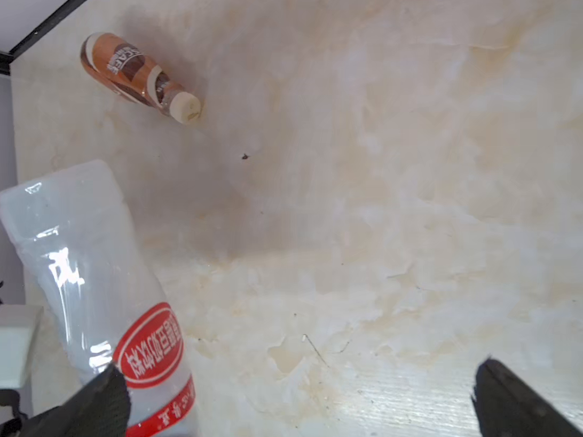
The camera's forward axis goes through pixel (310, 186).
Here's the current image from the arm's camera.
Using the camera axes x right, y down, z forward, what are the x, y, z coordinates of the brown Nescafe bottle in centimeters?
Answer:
(-21.2, -12.4, 41.0)
